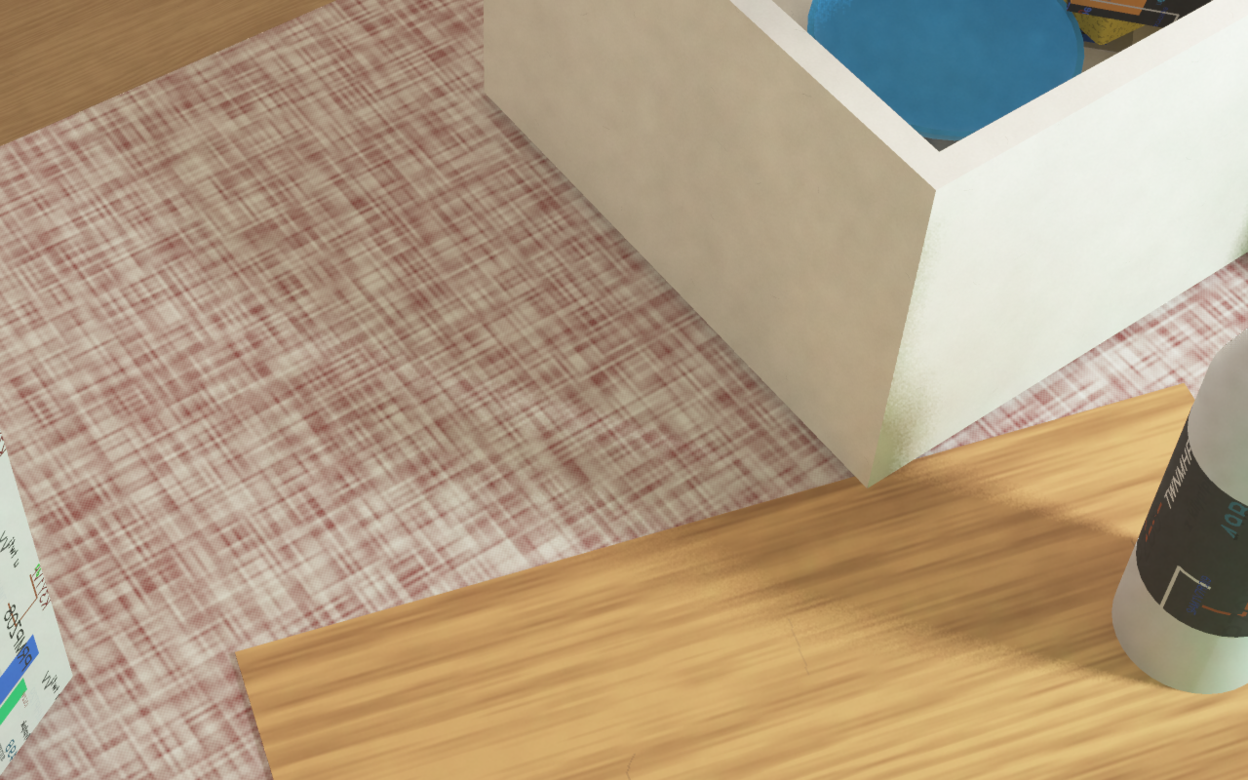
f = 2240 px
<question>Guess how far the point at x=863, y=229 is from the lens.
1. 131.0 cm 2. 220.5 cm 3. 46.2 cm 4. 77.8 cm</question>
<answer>4.</answer>
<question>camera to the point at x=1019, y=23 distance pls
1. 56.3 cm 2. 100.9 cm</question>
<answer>2.</answer>
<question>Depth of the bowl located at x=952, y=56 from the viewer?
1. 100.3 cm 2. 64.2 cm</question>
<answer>1.</answer>
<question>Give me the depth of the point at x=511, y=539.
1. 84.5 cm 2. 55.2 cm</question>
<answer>1.</answer>
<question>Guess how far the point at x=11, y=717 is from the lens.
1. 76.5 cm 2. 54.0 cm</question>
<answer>1.</answer>
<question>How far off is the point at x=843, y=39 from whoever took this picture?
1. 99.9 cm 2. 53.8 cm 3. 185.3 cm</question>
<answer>1.</answer>
